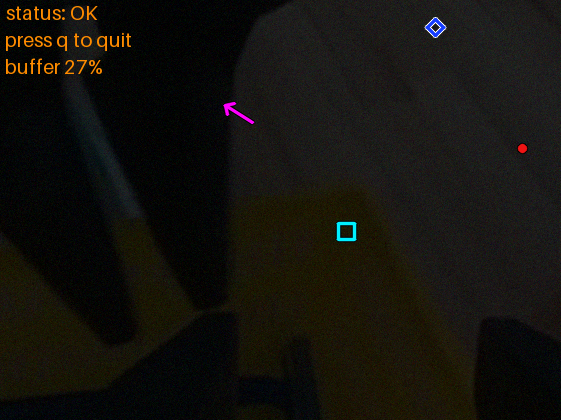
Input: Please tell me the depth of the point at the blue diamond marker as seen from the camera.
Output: Maybe 42.7 cm.
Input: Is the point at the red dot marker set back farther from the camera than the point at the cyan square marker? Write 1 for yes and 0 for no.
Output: 1
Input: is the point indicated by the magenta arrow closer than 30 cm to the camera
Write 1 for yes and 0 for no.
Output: 1
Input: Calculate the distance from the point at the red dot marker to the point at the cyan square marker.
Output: About 13.2 cm.
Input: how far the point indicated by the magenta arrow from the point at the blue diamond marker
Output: My estimate is 22.7 cm.
